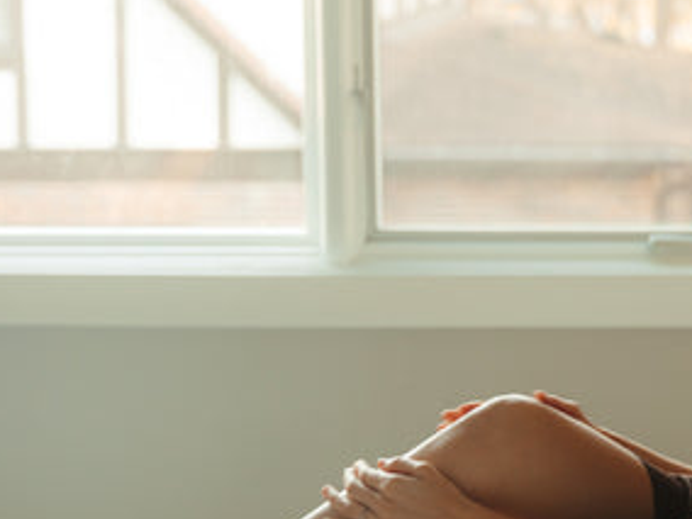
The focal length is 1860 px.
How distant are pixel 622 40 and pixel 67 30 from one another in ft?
3.32

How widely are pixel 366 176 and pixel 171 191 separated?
1.22ft

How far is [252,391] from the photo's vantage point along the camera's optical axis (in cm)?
334

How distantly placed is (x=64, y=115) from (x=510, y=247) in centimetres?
86

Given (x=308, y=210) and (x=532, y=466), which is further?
(x=308, y=210)

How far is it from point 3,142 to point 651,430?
51.1 inches

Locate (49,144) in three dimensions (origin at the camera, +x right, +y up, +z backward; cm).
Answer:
(-54, 21, -347)

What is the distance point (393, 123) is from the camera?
336 centimetres

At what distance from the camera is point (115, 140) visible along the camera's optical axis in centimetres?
345

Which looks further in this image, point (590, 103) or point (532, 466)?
point (590, 103)

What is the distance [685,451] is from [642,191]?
1.57 ft

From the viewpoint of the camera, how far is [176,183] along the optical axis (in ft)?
11.3

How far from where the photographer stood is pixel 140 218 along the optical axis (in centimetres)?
346

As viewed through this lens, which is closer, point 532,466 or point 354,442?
point 532,466

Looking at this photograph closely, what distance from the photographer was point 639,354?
3.24m

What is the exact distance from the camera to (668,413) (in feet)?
10.7

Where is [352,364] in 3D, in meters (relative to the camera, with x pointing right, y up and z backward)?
(0.01, -0.19, -3.31)

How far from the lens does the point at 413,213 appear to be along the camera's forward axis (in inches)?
133

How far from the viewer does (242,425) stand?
3.35 m

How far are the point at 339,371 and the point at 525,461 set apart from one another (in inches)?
53.9

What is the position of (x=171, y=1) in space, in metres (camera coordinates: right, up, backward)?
(-0.31, 0.47, -3.40)
